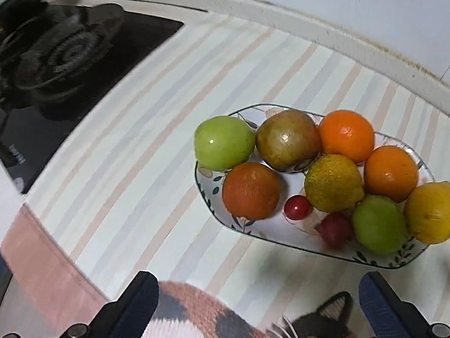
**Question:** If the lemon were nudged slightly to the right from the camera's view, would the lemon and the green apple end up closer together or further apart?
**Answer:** further apart

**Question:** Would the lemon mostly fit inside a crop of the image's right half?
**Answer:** yes

